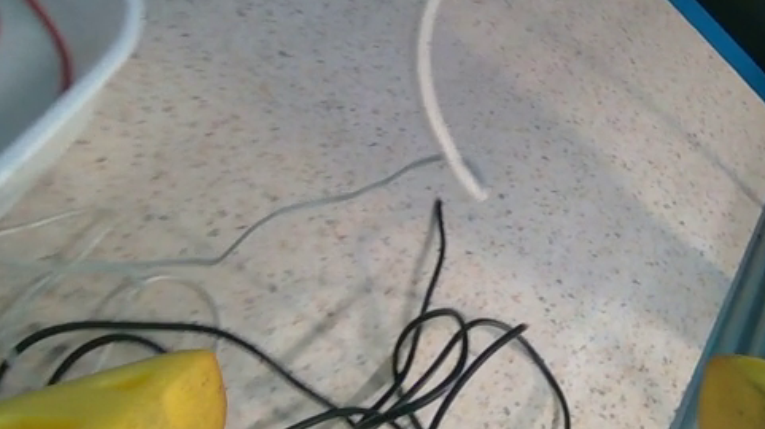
| the white tray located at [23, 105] lateral position vs fingertips | 177 mm left |
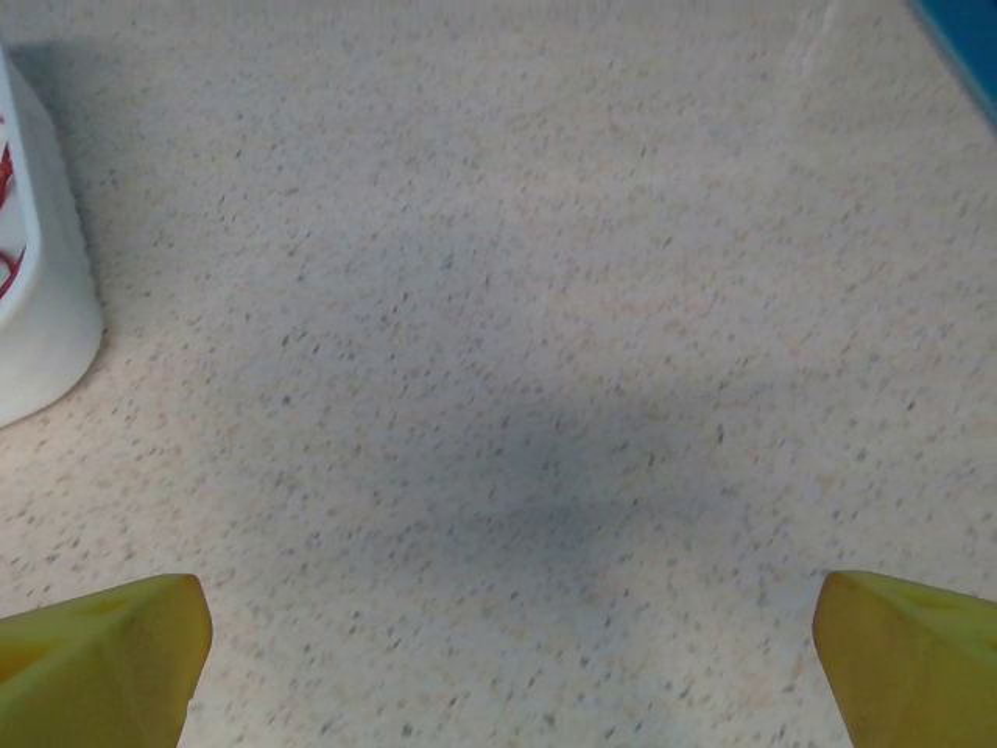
| the white bin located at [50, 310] lateral position vs fingertips | 183 mm left |
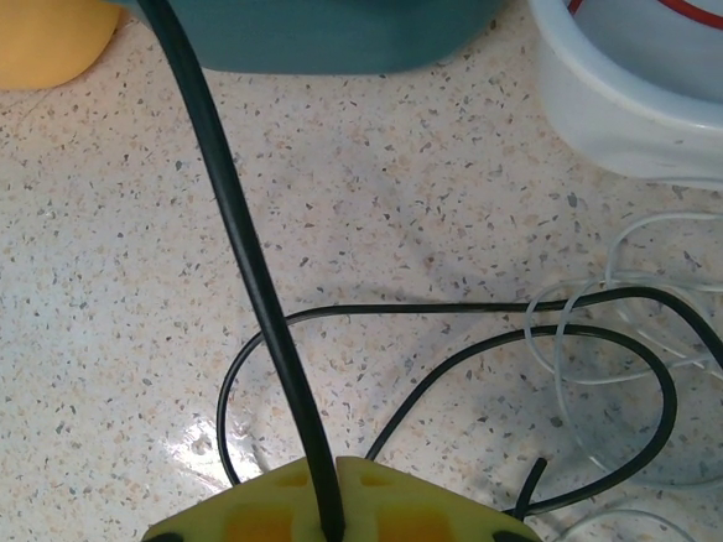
| the teal bin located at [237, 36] lateral position vs fingertips | 32 mm left |
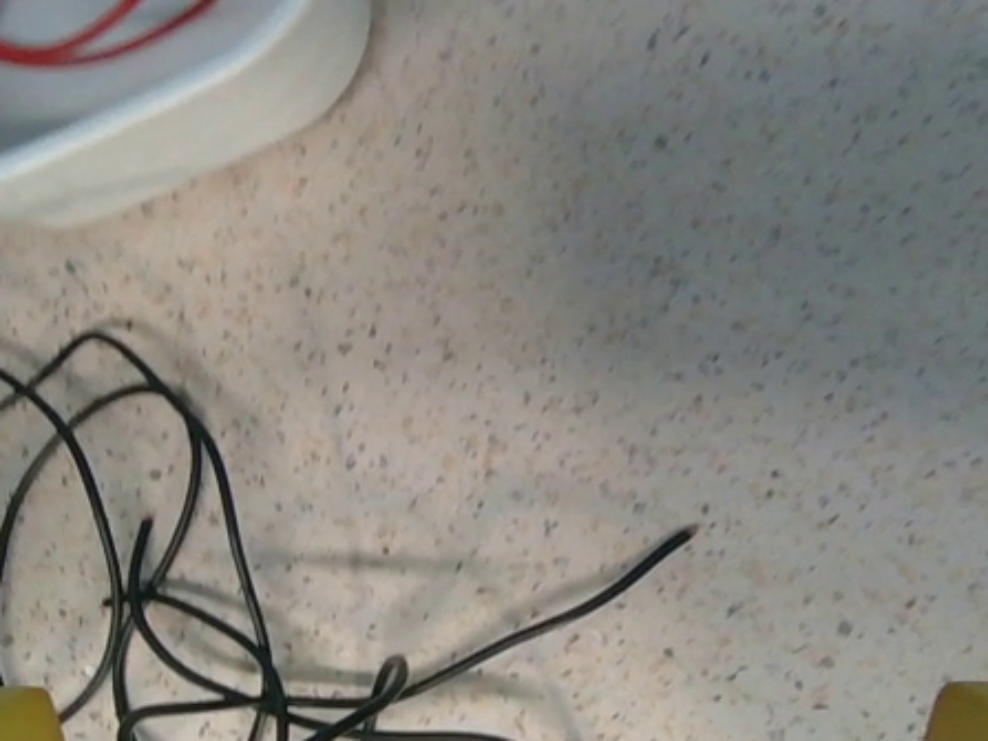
| the white bin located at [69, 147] lateral position vs fingertips | 101 mm left |
